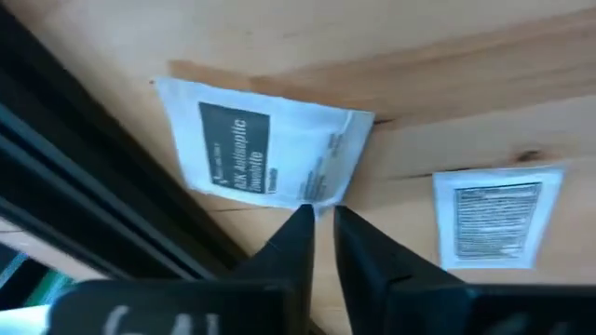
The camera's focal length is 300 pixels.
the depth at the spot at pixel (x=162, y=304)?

3.5cm

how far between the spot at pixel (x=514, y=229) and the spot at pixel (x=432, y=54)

6.8cm

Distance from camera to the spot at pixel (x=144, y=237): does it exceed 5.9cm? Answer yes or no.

yes

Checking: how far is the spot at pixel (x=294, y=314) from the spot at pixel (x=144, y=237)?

9.7cm

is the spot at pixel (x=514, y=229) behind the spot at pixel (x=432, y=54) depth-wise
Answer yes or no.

yes

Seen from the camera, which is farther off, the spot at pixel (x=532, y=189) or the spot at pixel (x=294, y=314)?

the spot at pixel (x=532, y=189)

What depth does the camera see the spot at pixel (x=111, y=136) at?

9.3cm

